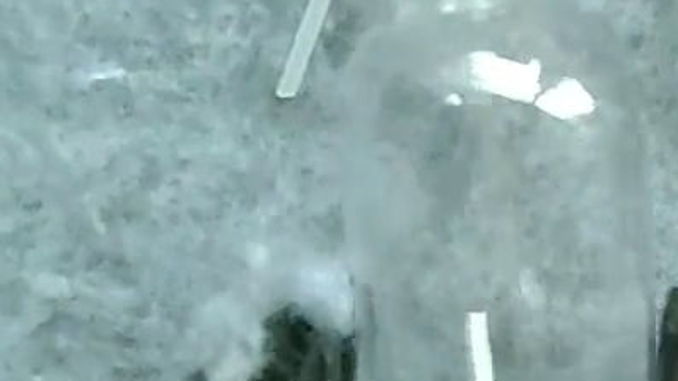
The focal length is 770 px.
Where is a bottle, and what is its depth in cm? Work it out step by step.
Position in the image: (496, 185)
Edge pixels: (348, 230), (646, 209)
Size in the image = sqrt((646 - 348)^2 + (230 - 209)^2) = 299 px
True size: about 5.3 cm
Depth = focal length * true size / size in the image = 770 * 5.3 / 299 = 13.6 cm
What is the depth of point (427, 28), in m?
0.13
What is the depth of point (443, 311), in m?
0.13
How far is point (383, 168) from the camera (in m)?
0.12
